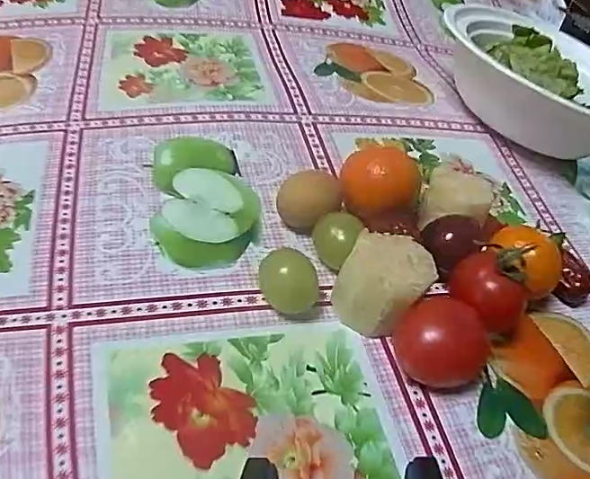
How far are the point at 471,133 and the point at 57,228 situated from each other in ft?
0.802

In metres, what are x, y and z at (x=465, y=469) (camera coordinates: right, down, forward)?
(0.058, 0.078, 0.172)

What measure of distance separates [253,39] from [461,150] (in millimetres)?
161

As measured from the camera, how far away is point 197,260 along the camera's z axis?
22.1 cm

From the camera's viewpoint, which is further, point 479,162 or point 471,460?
point 479,162

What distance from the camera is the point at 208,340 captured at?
0.194m

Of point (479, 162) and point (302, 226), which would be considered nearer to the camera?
point (302, 226)

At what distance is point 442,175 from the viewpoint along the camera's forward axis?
25.0 centimetres

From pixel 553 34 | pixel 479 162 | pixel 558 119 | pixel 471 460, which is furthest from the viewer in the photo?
pixel 553 34

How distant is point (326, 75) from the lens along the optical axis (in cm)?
34.8

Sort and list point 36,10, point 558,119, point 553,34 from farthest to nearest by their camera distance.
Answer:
point 553,34, point 36,10, point 558,119

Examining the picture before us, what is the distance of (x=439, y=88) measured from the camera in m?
0.367

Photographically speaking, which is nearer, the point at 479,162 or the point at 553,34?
the point at 479,162

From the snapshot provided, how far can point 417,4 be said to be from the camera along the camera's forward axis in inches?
18.15

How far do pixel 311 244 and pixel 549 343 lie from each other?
0.372ft

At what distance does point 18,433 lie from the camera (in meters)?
0.154

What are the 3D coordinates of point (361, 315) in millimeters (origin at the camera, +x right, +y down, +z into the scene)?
(25, 28, 204)

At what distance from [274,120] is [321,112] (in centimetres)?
3.1

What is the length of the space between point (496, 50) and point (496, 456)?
251 millimetres

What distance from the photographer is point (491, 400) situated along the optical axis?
7.69 inches

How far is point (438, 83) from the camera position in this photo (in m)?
0.374

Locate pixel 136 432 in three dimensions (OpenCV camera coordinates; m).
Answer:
(-0.051, 0.060, 0.163)

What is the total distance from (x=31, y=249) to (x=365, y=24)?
0.317 meters
